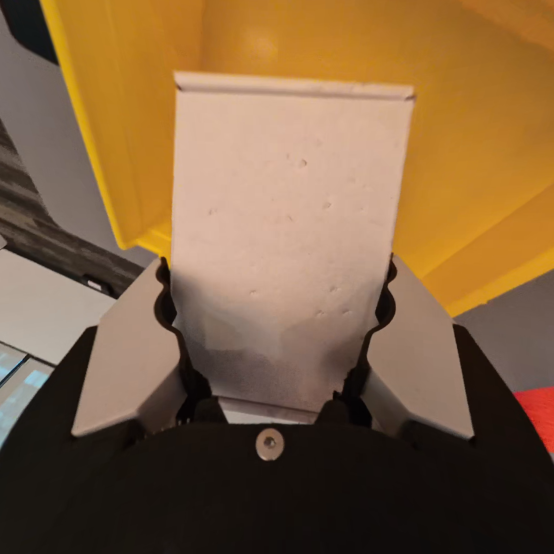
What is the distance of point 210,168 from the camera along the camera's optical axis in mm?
111

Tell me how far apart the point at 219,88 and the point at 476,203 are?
20.3 centimetres

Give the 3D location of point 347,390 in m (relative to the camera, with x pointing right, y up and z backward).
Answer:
(0.033, -0.053, -0.116)

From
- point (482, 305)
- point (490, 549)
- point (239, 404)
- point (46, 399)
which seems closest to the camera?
point (490, 549)

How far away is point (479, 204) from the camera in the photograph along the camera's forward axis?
0.192m

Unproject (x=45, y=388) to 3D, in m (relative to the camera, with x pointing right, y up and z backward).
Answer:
(-0.061, -0.029, -0.065)

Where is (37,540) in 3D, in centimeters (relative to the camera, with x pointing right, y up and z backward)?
(-4.1, -4.4, -4.3)

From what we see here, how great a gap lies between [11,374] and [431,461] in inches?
119.84

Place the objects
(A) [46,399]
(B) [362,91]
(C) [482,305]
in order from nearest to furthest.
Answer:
(A) [46,399], (B) [362,91], (C) [482,305]

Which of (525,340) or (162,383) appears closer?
(162,383)

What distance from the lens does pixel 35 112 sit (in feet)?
0.841

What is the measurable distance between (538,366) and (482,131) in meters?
0.320

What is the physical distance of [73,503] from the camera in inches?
1.73

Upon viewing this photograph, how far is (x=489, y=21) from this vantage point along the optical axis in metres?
0.126

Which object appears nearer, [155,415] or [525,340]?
[155,415]

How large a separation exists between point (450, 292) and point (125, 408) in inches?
9.87

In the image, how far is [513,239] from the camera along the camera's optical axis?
18.1cm

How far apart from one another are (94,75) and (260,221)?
108 mm

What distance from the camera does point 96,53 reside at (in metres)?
0.113

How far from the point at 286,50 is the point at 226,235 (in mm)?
140

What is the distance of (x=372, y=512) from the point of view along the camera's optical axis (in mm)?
42

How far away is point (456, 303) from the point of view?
0.213 metres

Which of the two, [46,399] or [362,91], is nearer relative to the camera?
[46,399]
